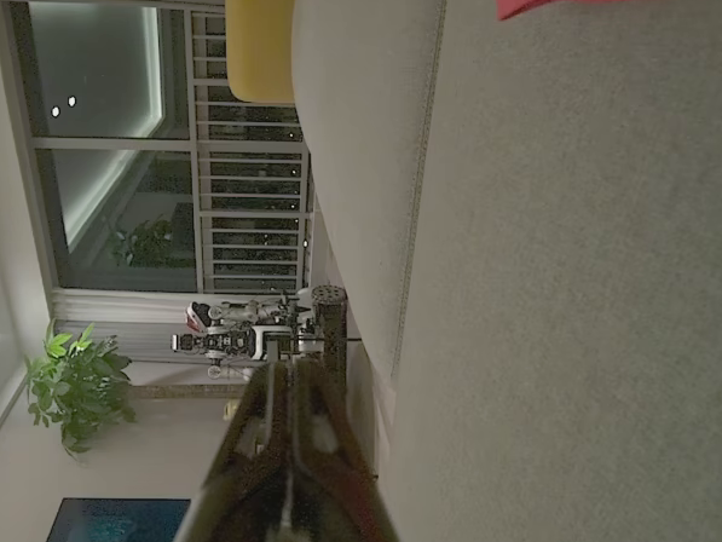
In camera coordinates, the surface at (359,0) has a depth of 88 cm.
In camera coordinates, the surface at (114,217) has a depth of 424 cm.
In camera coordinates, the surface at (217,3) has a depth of 358 cm.
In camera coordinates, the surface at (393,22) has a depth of 69 cm.
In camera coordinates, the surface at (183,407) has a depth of 389 cm.
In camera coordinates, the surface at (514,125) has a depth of 28 cm.
